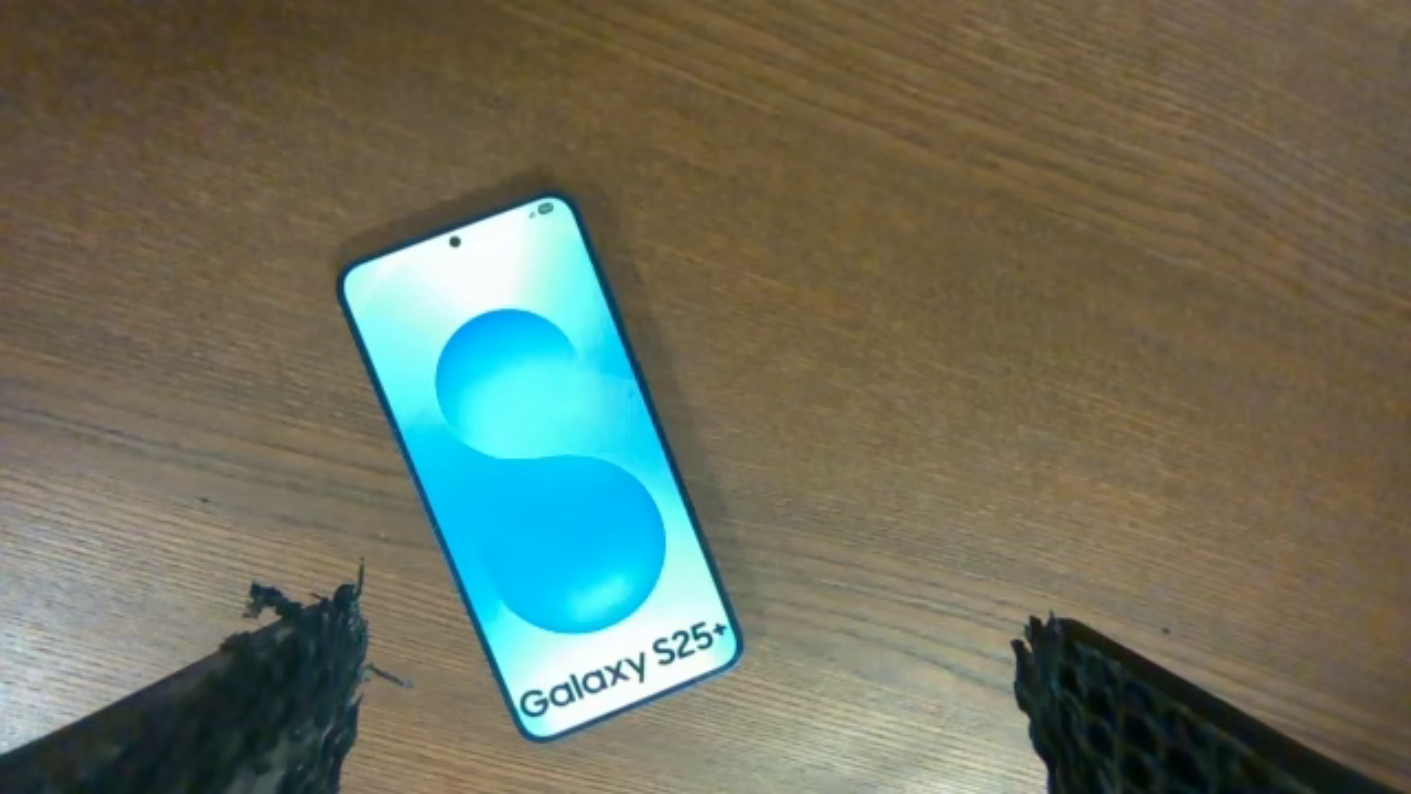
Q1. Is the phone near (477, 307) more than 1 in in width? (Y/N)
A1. Y

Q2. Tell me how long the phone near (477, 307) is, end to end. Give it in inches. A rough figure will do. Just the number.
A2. 6

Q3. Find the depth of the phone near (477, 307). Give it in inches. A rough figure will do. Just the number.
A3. 8

